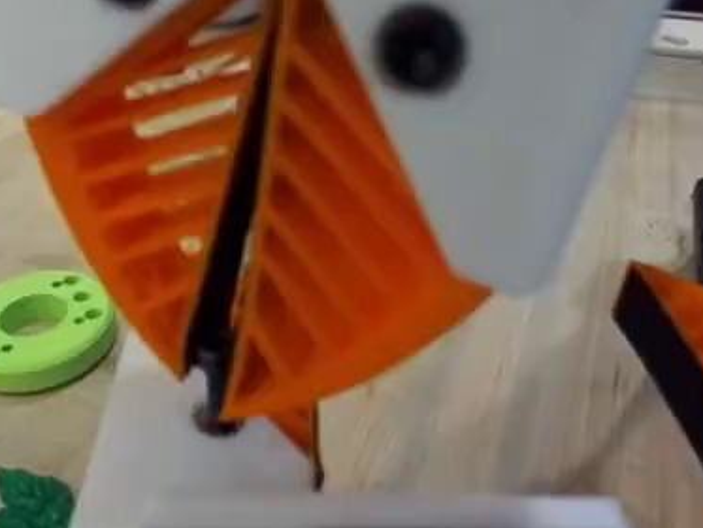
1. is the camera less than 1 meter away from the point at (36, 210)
yes
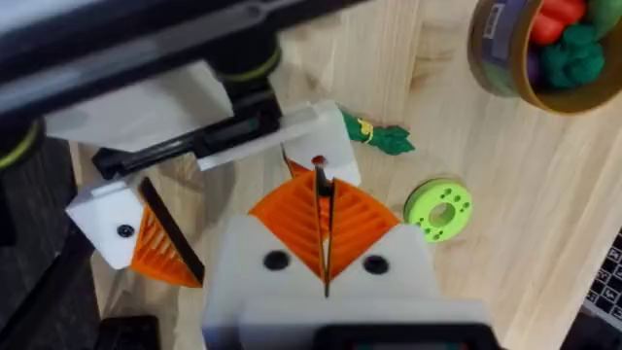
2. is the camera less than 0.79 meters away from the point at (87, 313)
no
